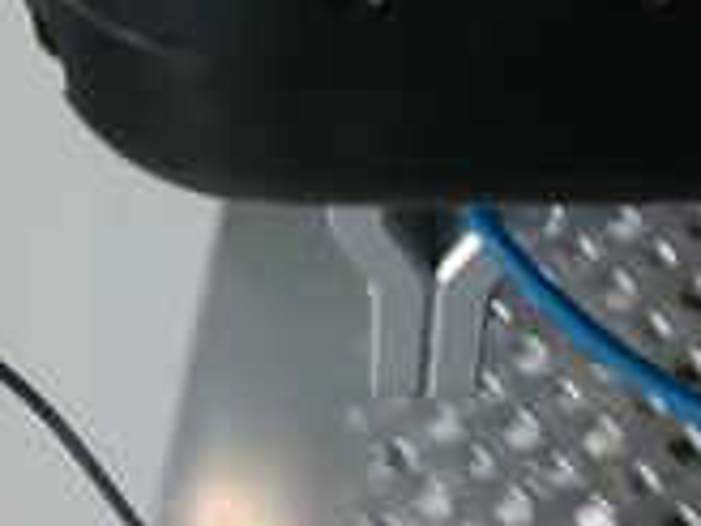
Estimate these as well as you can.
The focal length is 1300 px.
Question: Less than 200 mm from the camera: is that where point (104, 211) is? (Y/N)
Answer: N

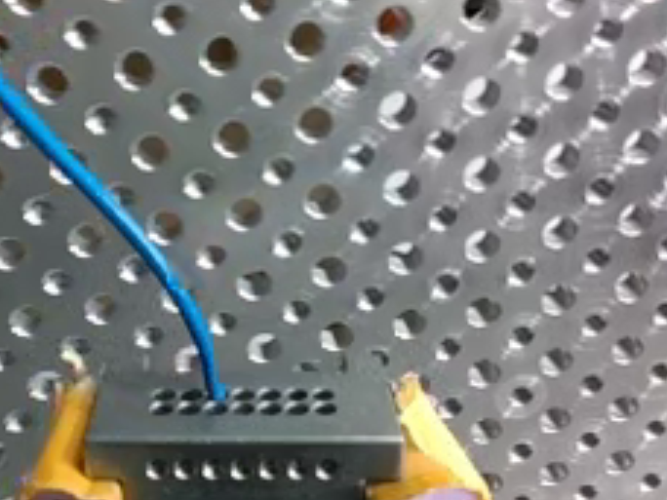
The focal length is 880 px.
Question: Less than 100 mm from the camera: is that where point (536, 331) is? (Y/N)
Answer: N

